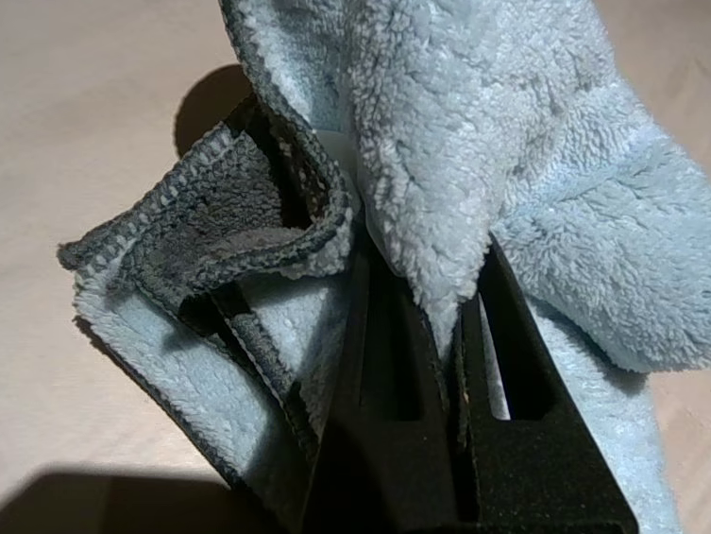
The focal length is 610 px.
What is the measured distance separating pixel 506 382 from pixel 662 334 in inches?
1.85

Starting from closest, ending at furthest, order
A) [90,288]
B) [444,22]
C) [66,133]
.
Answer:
[444,22] < [90,288] < [66,133]

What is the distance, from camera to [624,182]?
12.5 cm

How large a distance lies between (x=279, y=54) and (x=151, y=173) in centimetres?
5.7

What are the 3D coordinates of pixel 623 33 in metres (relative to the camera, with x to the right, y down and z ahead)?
(0.106, -0.092, 0.233)

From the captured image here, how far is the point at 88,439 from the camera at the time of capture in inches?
5.03

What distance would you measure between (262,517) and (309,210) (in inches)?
2.56

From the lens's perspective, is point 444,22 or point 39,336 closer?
point 444,22

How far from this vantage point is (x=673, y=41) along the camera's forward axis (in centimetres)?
24.0

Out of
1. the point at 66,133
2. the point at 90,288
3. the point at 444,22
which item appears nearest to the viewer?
the point at 444,22

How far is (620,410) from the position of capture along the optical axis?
4.97 inches

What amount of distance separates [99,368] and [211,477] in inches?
1.32

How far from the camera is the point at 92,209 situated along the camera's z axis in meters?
0.15

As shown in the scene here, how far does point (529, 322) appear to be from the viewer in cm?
9.4

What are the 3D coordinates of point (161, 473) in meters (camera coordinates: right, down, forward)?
(-0.040, 0.043, 0.128)

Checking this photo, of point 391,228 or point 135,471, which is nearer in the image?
point 391,228

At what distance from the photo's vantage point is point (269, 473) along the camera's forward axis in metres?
0.13

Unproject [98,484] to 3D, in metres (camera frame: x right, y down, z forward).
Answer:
(-0.052, 0.044, 0.125)

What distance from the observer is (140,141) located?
0.16m

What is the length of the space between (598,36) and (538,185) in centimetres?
3.2

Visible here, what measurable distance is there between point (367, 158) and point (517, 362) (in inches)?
1.65

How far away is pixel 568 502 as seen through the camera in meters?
0.07
